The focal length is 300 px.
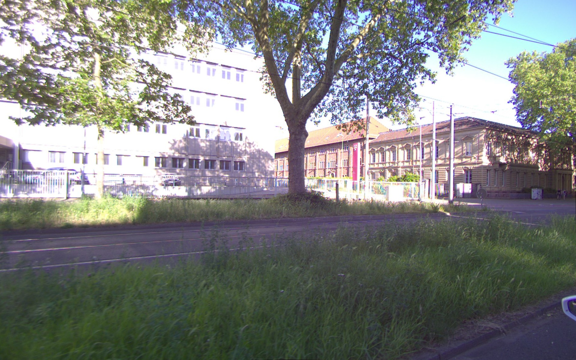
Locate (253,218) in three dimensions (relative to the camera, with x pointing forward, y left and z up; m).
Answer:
(11.06, 1.35, -1.31)

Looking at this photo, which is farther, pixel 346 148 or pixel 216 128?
pixel 346 148

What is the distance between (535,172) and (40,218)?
68.3 metres

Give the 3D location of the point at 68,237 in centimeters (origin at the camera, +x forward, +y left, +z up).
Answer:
(745, 558, -135)

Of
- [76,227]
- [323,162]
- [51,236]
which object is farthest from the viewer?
[323,162]

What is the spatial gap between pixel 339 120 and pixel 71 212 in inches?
698

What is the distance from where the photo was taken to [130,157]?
133 ft

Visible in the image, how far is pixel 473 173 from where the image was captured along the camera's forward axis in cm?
4401

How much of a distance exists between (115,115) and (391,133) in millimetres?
56972

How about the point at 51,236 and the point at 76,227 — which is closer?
the point at 51,236

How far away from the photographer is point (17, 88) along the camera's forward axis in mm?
10532

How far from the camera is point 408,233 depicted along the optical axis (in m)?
5.42

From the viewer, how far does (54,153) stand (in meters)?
39.8

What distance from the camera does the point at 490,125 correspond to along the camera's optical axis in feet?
144

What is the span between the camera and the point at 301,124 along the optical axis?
1465 cm

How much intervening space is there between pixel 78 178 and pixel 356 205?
26158 millimetres

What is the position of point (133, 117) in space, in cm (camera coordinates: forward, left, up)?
(1181, 627, 248)

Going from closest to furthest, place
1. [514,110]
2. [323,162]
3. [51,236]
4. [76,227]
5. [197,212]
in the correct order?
[51,236] < [76,227] < [197,212] < [514,110] < [323,162]

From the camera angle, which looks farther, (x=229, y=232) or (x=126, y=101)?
(x=126, y=101)

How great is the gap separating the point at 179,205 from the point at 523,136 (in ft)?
196

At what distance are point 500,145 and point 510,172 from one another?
5.37m

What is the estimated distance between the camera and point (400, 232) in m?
5.47

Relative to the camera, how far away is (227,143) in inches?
1858
